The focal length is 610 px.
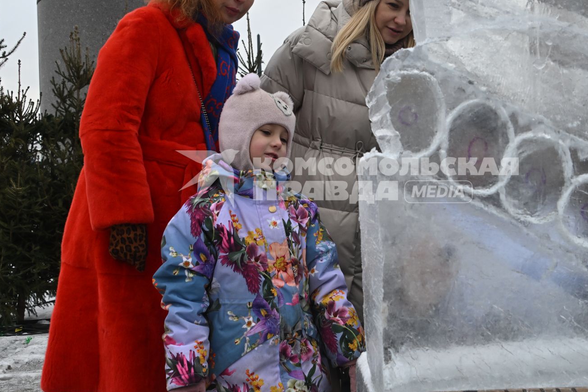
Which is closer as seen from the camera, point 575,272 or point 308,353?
point 575,272

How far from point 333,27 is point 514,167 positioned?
1.18m

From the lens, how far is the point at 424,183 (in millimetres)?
1241

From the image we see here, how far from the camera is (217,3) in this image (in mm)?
2109

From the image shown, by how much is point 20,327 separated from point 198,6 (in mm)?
3508

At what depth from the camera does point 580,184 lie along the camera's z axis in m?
1.26

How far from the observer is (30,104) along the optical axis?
16.1 ft

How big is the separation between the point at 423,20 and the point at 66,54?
414cm

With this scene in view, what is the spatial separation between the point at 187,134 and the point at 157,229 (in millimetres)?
335

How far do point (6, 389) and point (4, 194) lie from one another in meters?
1.53

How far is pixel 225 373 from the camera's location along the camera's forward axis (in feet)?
5.43

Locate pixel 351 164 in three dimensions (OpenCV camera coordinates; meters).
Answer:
(0.20, -0.11, 2.12)

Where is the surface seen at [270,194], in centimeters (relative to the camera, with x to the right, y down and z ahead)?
(-7, 0, 181)

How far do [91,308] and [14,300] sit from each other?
297 cm

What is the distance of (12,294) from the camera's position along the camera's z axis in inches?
181

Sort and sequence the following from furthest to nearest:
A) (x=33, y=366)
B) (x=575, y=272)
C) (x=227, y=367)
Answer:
(x=33, y=366), (x=227, y=367), (x=575, y=272)

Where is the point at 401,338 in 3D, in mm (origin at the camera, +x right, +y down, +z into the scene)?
(221, 293, 1243)

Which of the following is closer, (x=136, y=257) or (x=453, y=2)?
(x=453, y=2)

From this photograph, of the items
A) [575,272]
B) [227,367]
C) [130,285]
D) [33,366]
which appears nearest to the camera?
[575,272]

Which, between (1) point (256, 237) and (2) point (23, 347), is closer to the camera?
(1) point (256, 237)

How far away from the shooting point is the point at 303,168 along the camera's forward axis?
2132 mm

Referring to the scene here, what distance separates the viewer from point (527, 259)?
4.14ft

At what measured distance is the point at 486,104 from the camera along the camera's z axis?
126cm
